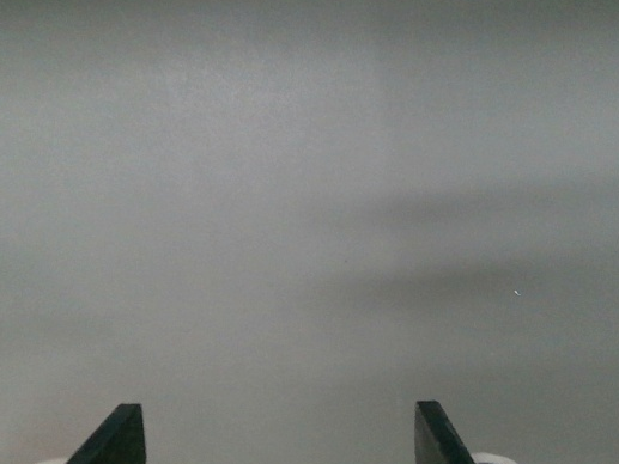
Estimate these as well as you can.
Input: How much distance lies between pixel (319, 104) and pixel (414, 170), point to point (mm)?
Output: 119
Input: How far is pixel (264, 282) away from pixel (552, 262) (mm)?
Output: 316
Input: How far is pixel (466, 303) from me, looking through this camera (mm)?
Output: 513
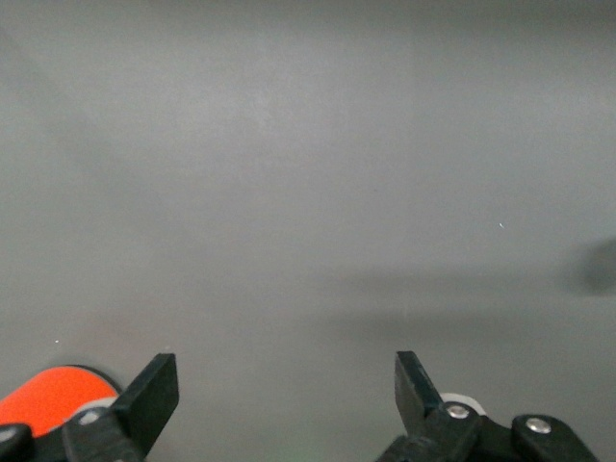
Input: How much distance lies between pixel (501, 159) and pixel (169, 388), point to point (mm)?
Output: 532
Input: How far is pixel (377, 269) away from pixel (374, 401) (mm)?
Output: 220
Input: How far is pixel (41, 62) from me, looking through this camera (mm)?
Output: 539
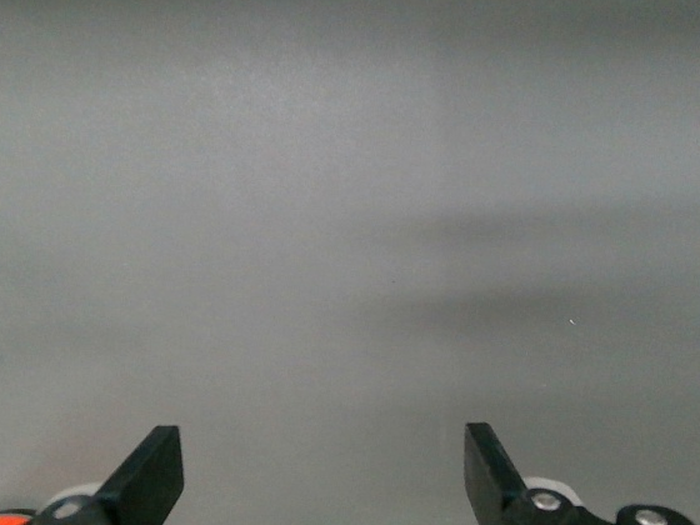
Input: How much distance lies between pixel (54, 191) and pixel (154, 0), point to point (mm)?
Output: 219
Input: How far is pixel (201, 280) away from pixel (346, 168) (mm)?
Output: 196
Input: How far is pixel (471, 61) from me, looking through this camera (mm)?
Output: 449
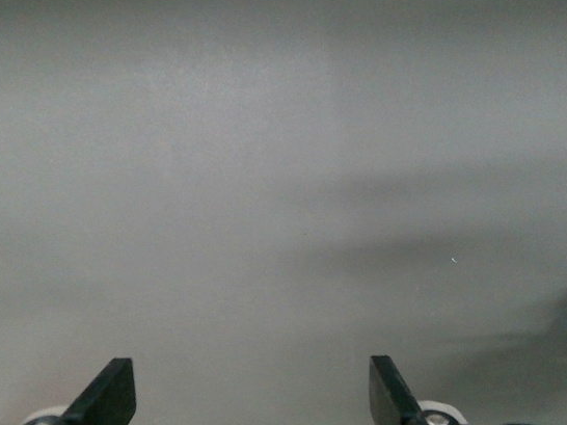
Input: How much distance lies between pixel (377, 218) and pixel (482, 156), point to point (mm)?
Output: 142
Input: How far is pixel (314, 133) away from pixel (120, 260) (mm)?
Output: 302
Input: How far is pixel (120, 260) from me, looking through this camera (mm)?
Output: 531
